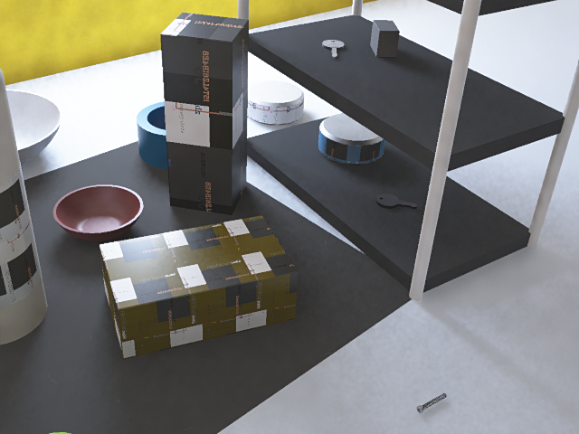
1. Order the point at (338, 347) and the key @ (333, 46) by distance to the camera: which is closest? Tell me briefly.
It's the point at (338, 347).
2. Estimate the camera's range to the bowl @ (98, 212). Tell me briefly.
Close to 79.6 cm.
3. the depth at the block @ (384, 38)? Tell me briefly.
Approximately 79.7 cm.
